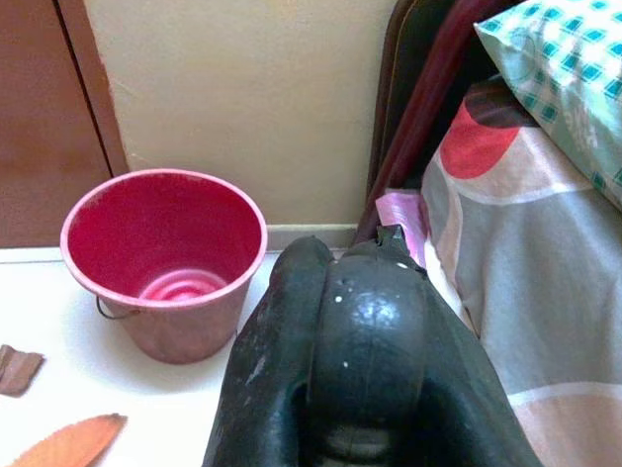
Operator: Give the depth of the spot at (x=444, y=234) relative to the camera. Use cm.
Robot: Roughly 54.9 centimeters from the viewpoint.
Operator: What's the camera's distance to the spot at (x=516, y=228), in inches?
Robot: That's 16.7 inches.
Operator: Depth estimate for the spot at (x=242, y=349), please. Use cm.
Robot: Close to 6.5 centimeters.
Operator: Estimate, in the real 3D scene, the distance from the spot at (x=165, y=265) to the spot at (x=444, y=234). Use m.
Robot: Best guess: 0.557 meters.
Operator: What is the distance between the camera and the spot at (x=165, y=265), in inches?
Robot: Its depth is about 32.4 inches.
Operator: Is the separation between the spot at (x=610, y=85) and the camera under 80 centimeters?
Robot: yes
